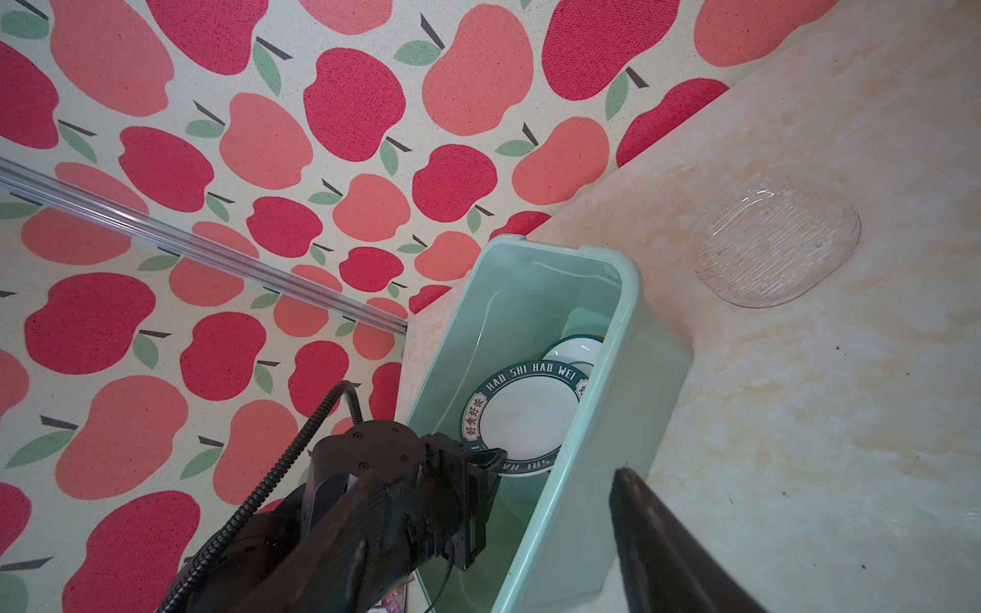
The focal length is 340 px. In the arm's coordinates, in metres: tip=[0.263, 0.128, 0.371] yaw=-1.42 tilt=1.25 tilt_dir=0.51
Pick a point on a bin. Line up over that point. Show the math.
Bin: at (539, 292)
Spot straight below the gripper: (799, 530)
Offset right in the image: about -0.182 m
Offset up in the image: about 0.291 m
Image right, in the arm's axes = (cos(yaw), sin(yaw)) = (cos(-1.42), sin(-1.42)) = (0.150, -0.989)
Image up, in the arm's axes = (-sin(yaw), cos(yaw)) = (0.989, 0.150)
Move = offset right * image right + offset up * image up = -0.182 * (0.150, -0.989) + 0.291 * (0.989, 0.150) = (0.260, 0.224) m
New position = tip + move = (0.263, 0.128) + (0.260, 0.224) = (0.523, 0.352) m
Length of the move = sqrt(0.260^2 + 0.224^2) = 0.343 m
Already lined up (within 0.02 m)? 0.343 >= 0.02, so no
